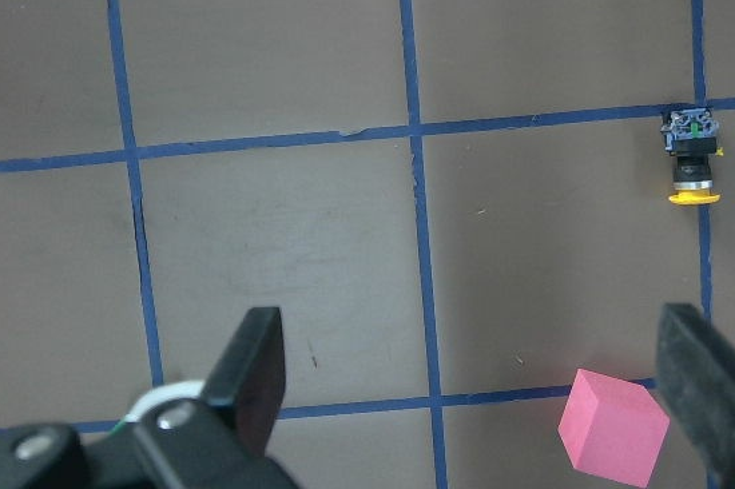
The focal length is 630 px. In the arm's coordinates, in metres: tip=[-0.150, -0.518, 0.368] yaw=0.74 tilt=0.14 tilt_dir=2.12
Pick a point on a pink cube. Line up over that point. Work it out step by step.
Pink cube: at (615, 425)
Spot straight below the gripper: (438, 180)
Gap right in the image ≈ 0.131 m
Gap up in the image ≈ -0.184 m
Image right, in the arm's axes = (cos(yaw), sin(yaw)) = (cos(0.74), sin(0.74)) = (0.738, 0.674)
Image up, in the arm's axes = (-sin(yaw), cos(yaw)) = (-0.674, 0.738)
Move = gap right × image right + gap up × image up = 0.131 × (0.738, 0.674) + (-0.184) × (-0.674, 0.738) = (0.221, -0.047) m
New position = tip + move = (-0.150, -0.518) + (0.221, -0.047) = (0.071, -0.565) m
Length of the move = √(0.221² + (-0.047)²) = 0.226 m
Lined up before the move (within 0.02 m)? 0.226 ≥ 0.02, so no
